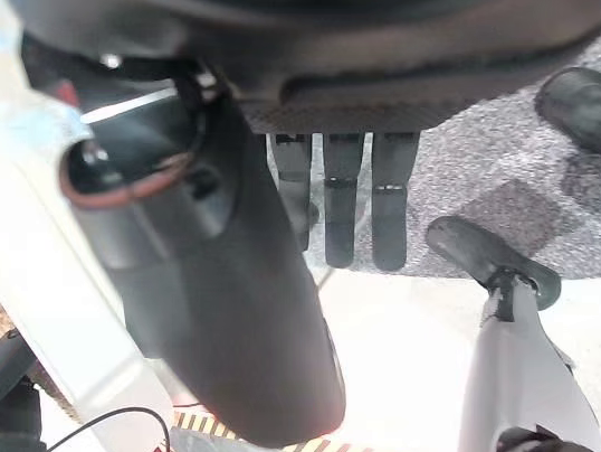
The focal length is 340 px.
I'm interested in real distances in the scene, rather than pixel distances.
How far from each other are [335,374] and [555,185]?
1.752ft

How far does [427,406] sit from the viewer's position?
71.1 cm

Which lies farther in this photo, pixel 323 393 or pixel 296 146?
pixel 296 146

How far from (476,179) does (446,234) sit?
0.320 ft

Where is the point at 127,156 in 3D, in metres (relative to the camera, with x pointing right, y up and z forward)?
(-0.030, 0.012, 0.059)

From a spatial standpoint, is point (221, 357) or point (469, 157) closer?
point (221, 357)

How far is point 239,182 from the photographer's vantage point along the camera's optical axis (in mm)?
67

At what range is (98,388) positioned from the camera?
30.2 centimetres

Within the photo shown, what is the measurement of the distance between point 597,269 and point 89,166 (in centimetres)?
65.3

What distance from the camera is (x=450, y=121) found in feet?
1.688

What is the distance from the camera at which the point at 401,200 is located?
14.2 centimetres

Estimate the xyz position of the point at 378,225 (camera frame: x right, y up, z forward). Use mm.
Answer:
(34, 0, 148)

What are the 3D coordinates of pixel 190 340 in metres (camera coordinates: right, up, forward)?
(-0.024, -0.025, 0.075)

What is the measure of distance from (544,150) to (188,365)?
56.4 centimetres

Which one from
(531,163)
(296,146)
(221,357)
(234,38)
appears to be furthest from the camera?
(531,163)

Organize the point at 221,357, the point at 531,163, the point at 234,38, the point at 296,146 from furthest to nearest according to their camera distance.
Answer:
the point at 531,163
the point at 296,146
the point at 221,357
the point at 234,38

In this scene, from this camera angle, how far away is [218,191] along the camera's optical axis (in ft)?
0.209

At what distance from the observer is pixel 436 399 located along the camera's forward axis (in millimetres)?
692

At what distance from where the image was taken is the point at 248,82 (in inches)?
2.40

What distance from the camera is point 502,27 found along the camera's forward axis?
49 mm

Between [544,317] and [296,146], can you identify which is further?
[544,317]

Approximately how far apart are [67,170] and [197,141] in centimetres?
2.6

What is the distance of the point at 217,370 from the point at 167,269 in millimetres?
30
